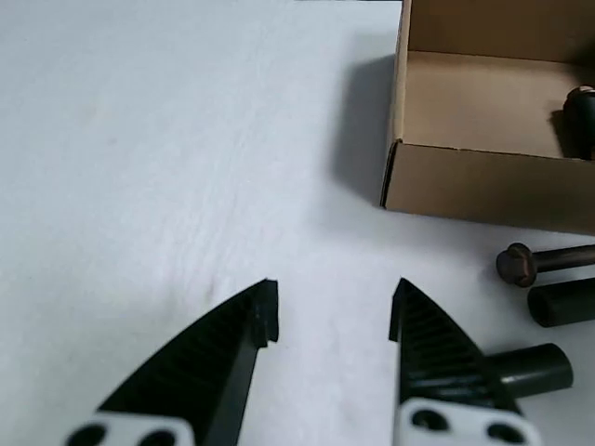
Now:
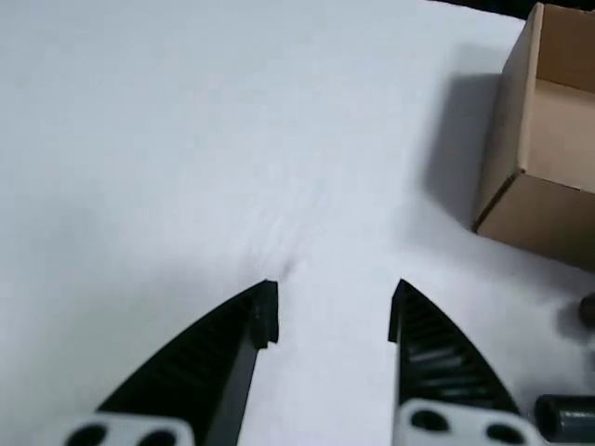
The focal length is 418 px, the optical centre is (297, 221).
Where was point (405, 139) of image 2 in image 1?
[310, 134]
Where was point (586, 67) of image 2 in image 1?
[472, 33]
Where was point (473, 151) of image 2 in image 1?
[376, 133]
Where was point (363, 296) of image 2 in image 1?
[284, 296]
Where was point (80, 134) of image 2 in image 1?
out of view
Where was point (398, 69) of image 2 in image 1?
[295, 68]
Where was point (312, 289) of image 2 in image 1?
hidden
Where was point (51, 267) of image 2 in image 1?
out of view
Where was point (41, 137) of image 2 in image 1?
out of view
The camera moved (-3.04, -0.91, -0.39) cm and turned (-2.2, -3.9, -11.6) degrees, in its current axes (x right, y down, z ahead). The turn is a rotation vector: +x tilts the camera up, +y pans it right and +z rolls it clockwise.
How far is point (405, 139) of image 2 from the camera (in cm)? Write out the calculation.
Match in image 1: (310, 134)
Lens distortion: small
Without the rotation = (310, 134) rotated by (2.2, 3.9, 11.6) degrees = (358, 124)
Parallax in x = 358 - 405 = -47 px
Pixels from centre = 358 - 297 = 61 px
Depth = (focal length × move right - pixels from centre × move ahead) / parallax = (418 × (-3.04) - 61 × (-0.39)) / (-47) = (-1270.72 - (-23.79)) / (-47) = -1246.93 / (-47) = 26.5 cm
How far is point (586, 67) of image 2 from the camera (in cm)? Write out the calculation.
Match in image 1: (472, 33)
Lens distortion: small
Without the rotation = (472, 33) rotated by (2.2, 3.9, 11.6) degrees = (548, 51)
Parallax in x = 548 - 586 = -38 px
Pixels from centre = 548 - 297 = 251 px
Depth = (focal length × move right - pixels from centre × move ahead) / parallax = (418 × (-3.04) - 251 × (-0.39)) / (-38) = (-1270.72 - (-97.89)) / (-38) = -1172.83 / (-38) = 30.9 cm
